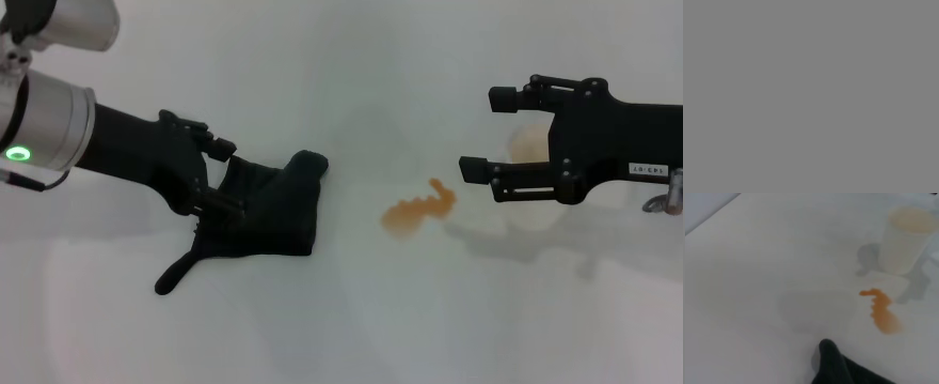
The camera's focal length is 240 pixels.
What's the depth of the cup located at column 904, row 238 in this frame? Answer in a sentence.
By my estimate, the cup located at column 904, row 238 is 0.315 meters from the camera.
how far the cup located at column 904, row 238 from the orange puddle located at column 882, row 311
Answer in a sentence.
The cup located at column 904, row 238 and the orange puddle located at column 882, row 311 are 0.098 meters apart.
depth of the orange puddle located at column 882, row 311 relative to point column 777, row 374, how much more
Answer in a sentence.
Seen from the camera, the orange puddle located at column 882, row 311 lies further off than point column 777, row 374 by about 0.069 meters.
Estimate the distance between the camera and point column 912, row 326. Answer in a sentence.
Point column 912, row 326 sits 0.307 meters from the camera.
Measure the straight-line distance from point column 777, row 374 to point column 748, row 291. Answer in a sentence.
The Euclidean distance from point column 777, row 374 to point column 748, row 291 measures 0.124 meters.
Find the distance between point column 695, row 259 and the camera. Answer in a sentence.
The camera is separated from point column 695, row 259 by 0.360 meters.
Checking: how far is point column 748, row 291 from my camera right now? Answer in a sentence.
Point column 748, row 291 lies at roughly 0.326 meters from the camera.
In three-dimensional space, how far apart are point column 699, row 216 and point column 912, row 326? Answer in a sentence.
A straight line from point column 699, row 216 to point column 912, row 326 would be 0.377 meters long.
